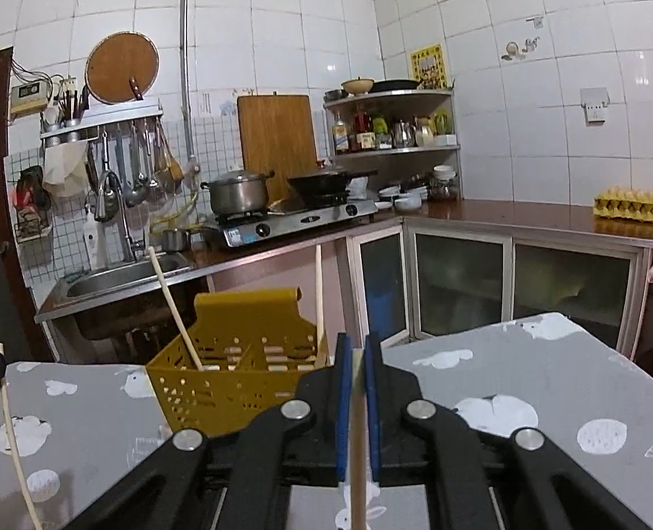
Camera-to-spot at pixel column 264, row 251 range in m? 1.226 m
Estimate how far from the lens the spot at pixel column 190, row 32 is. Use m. 1.395 m
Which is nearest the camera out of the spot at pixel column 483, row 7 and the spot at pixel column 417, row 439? the spot at pixel column 417, row 439
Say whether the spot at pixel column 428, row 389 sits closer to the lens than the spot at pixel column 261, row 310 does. no
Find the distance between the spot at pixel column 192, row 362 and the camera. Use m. 0.337 m
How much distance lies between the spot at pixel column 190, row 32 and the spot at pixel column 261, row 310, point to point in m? 1.744 m
